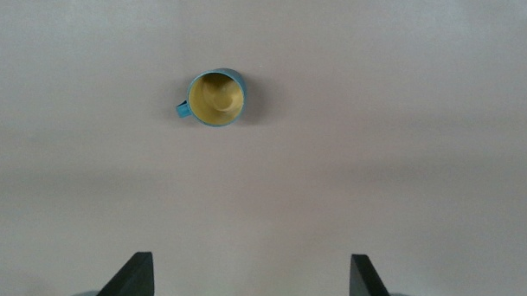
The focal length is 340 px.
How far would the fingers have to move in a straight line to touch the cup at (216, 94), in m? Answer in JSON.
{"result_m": 0.443}
